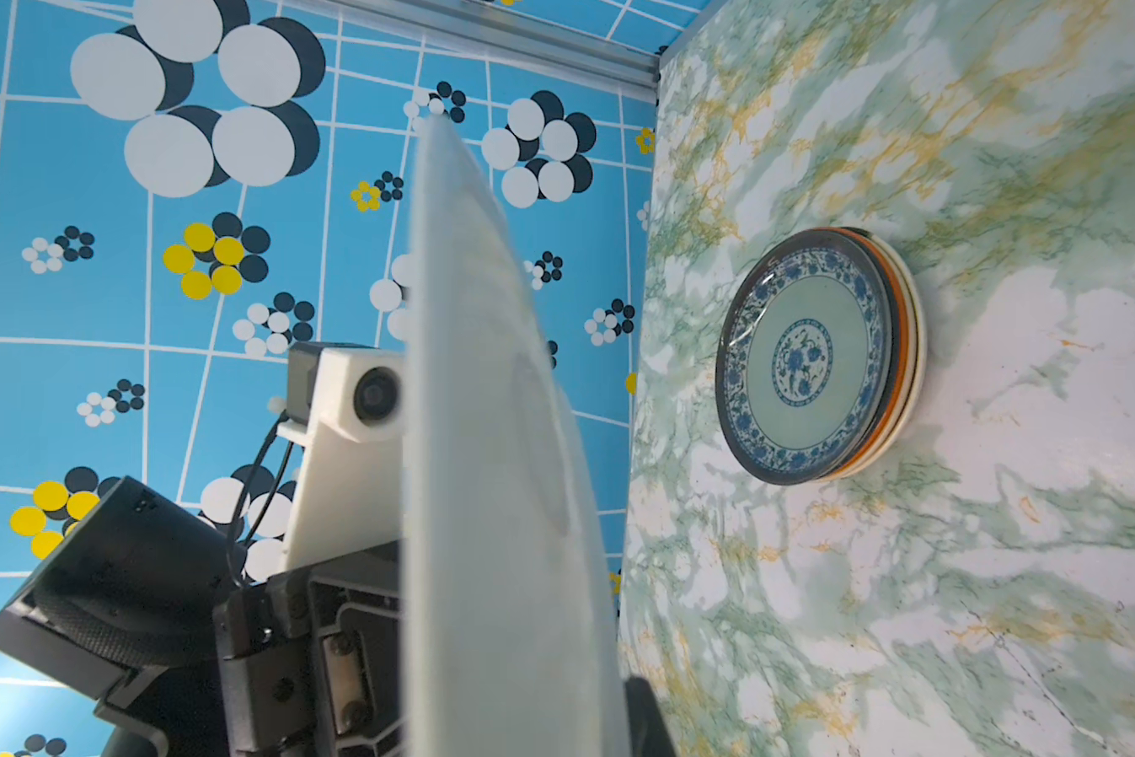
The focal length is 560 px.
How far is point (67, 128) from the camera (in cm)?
54.0
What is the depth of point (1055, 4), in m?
0.259
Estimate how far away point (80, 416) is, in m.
0.559
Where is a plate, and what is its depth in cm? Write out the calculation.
Pixel: (805, 345)
Endpoints: (792, 483), (816, 229)
Size in the image = sqrt((816 - 792)^2 + (483 - 229)^2) = 255 px
Physical size ≈ 14.4 cm
Distance from the camera = focal length * physical size / size in the image = 560 * 14.4 / 255 = 31.6 cm
